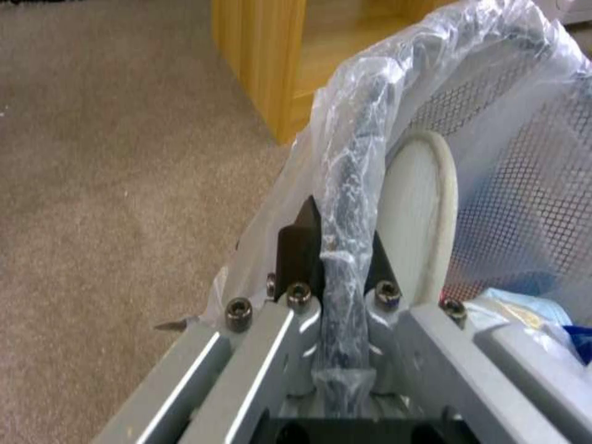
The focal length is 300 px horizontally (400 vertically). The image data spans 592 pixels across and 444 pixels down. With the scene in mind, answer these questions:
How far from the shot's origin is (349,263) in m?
0.101

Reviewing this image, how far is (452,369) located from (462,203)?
0.161m

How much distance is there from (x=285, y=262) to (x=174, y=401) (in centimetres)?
5.1

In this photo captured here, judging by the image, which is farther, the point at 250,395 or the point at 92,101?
the point at 92,101

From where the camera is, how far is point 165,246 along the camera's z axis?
0.477 meters

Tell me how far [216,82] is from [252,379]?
716mm

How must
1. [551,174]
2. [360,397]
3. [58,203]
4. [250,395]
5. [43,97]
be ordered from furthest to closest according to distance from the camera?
1. [43,97]
2. [58,203]
3. [551,174]
4. [360,397]
5. [250,395]

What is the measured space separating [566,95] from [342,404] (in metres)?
0.162

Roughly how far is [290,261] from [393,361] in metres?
0.042

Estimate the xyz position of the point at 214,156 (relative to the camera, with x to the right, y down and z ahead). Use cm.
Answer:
(-16.0, -9.7, 58.8)

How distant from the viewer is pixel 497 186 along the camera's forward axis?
0.630 ft

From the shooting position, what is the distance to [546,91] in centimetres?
15.1

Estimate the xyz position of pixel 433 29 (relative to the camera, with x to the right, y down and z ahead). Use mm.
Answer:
(59, -62, 129)

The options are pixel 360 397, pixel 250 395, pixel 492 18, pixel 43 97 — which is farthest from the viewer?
pixel 43 97

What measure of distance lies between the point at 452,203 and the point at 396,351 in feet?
0.250

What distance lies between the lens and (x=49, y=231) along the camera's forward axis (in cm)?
45.8

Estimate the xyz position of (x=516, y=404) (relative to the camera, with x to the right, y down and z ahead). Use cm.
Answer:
(4.5, 2.8, 6.0)

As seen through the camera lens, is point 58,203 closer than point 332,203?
No

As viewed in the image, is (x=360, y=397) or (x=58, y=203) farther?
(x=58, y=203)

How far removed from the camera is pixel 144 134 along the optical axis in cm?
58.9

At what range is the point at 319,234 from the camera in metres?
0.111

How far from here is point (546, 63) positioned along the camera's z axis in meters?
0.142

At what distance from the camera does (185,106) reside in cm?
64.7
